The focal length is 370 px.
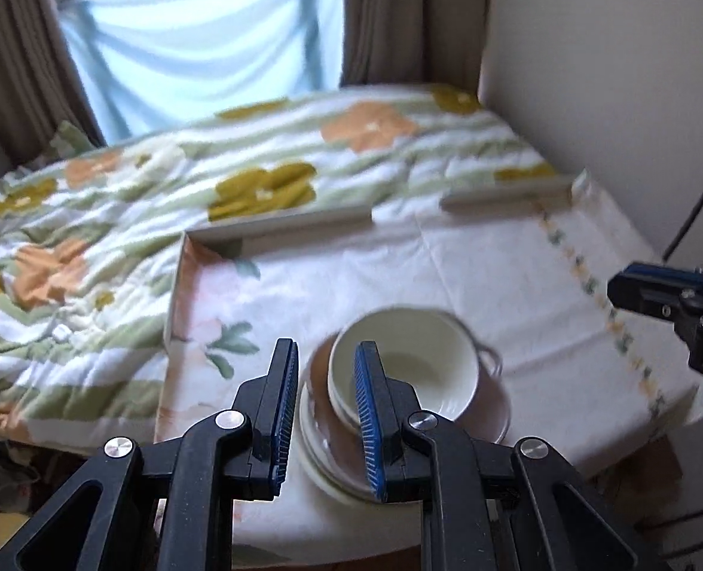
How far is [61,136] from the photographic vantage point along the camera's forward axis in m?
1.085

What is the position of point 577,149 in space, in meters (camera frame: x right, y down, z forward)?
(0.701, -0.397, 0.921)

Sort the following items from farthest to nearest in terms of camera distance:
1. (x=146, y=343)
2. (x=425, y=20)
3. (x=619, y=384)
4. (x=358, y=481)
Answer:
(x=425, y=20), (x=146, y=343), (x=619, y=384), (x=358, y=481)

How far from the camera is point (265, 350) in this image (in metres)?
0.403

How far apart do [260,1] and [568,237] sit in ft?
4.487

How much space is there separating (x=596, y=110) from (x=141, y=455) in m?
1.156

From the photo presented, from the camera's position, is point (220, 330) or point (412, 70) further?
point (412, 70)

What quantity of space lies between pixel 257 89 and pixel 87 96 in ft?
2.533

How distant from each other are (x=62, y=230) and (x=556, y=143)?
1534mm

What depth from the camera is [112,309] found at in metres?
0.677

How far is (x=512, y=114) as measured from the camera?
1206 mm

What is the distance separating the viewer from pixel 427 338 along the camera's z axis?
0.293 m

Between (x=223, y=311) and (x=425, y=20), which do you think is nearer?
(x=223, y=311)

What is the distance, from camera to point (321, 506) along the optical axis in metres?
0.290

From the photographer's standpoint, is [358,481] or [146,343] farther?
[146,343]

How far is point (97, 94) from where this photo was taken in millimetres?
1136

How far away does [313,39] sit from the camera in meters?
1.280

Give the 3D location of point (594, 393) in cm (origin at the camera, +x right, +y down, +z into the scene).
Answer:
(26.4, 12.0, 32.5)

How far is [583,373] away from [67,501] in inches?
17.11

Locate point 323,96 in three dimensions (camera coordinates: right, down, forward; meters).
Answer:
(-0.092, -0.669, 1.188)

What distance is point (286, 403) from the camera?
0.089m

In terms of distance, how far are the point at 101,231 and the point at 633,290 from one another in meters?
1.070

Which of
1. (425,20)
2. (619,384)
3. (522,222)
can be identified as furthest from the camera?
(425,20)
